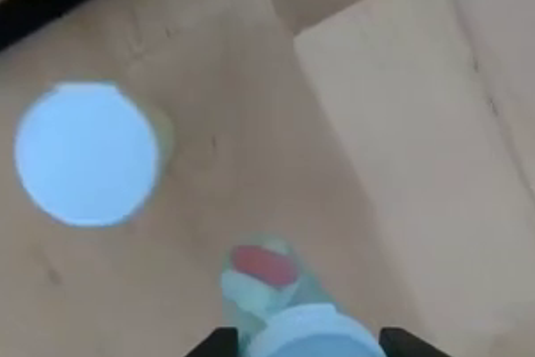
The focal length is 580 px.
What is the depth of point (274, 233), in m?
0.173
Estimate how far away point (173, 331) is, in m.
0.179
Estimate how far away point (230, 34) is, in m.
0.159
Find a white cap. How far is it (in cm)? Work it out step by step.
Pixel: (84, 135)
Edge pixels: (16, 155), (159, 155)
Size in pixels = 159 - 16 = 143 px
Actual size ~ 2.6 cm
Depth = focal length * actual size / size in pixels = 580 * 2.6 / 143 = 10.5 cm
